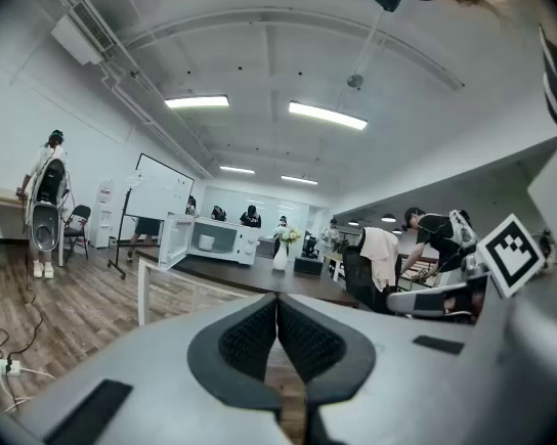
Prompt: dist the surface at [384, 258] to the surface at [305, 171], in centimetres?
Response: Best guess: 552.3 cm.

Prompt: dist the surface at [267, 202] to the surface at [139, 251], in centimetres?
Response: Best guess: 540.8 cm.

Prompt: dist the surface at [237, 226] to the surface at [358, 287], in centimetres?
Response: Best guess: 93.0 cm.

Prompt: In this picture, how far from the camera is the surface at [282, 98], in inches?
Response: About 109.1 in from the camera.

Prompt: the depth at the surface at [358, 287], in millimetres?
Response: Depth: 953 mm.

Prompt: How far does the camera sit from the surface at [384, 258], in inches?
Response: 38.5 in from the camera.

